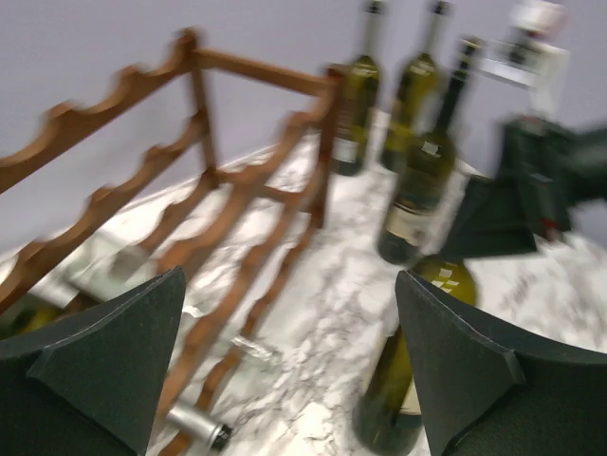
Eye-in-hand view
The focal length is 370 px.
**Question:** Does the TCP fall short of the wine rack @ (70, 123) after 30 cm along its heading?
**Answer:** Nope

**Question:** How far ahead along the tool axis is the green wine bottle @ (386, 413) from the TCP, in cm?
**Answer:** 1.4

**Question:** what's the side-to-side gap from the fingers to the green wine bottle @ (386, 413)
Answer in cm. Count left as positive.
**Answer:** -8.4

